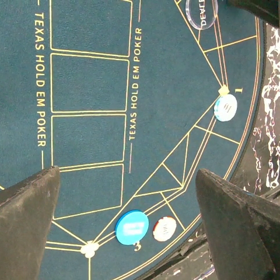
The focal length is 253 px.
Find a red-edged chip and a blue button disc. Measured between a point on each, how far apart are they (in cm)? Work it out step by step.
Red-edged chip: pixel (164, 229), depth ≈ 37.9 cm
Blue button disc: pixel (131, 226), depth ≈ 34.5 cm
Gap across the image ≈ 5.2 cm
Depth gap = 37.9 - 34.5 = 3.4 cm
Total distance = sqrt(gap across the image^2 + depth gap^2) = sqrt(5.2^2 + 3.4^2) = 6.2 cm
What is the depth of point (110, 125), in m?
0.301
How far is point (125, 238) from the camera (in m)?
0.345
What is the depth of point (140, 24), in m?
0.288
